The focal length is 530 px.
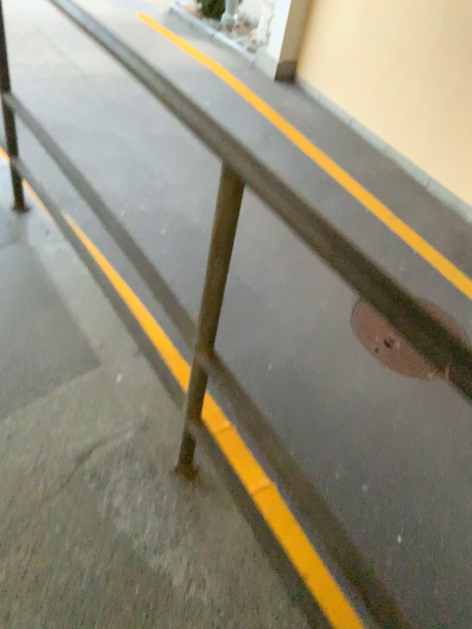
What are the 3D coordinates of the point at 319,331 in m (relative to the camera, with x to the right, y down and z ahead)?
(0.53, 0.15, 3.31)

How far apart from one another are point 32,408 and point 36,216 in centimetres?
99

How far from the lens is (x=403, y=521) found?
2455mm

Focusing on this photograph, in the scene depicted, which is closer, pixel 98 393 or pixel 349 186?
pixel 349 186

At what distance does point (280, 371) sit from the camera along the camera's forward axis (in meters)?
3.07

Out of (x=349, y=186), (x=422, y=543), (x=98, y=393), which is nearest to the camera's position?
(x=349, y=186)

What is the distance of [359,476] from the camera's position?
259 centimetres

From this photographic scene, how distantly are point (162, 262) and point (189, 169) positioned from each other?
1.48 metres

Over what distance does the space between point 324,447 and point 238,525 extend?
4.65 ft

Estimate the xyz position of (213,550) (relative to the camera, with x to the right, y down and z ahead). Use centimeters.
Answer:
(-5, 60, 130)

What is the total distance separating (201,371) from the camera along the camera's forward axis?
1.10 m

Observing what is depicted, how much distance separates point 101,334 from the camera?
1759 millimetres

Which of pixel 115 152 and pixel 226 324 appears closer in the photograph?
pixel 226 324

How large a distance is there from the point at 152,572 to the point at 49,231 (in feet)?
4.64

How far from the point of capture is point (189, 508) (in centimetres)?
137

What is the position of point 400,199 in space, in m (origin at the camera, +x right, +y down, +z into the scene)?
(1.44, -0.95, 4.61)

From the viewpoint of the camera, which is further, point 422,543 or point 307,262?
point 307,262

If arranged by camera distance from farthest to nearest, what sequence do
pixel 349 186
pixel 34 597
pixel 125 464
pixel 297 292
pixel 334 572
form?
pixel 297 292
pixel 334 572
pixel 125 464
pixel 34 597
pixel 349 186

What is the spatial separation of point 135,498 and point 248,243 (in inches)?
114

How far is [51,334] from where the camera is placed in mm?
1731

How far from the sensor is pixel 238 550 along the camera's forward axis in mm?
1310

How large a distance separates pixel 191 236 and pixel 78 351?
6.93 feet

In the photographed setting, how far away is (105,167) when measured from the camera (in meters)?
4.41
